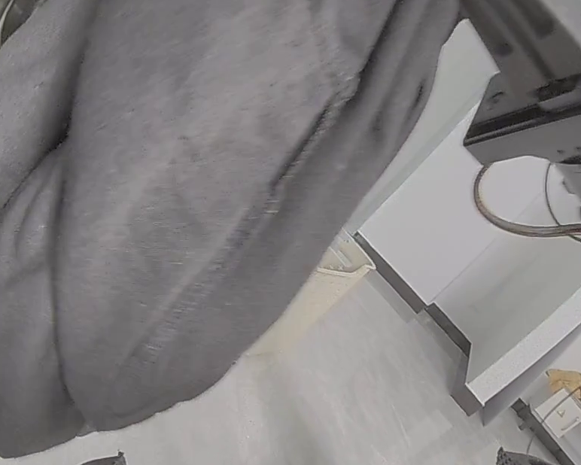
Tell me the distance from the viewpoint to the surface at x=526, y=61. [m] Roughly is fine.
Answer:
~0.12 m
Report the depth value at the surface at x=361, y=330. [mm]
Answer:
~1623 mm
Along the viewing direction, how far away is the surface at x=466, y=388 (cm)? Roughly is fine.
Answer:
~173 cm
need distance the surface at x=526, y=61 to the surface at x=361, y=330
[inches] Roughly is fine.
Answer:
~63 in
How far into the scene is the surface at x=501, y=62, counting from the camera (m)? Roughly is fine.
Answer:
~0.13 m
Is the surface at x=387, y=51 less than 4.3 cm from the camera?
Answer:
No
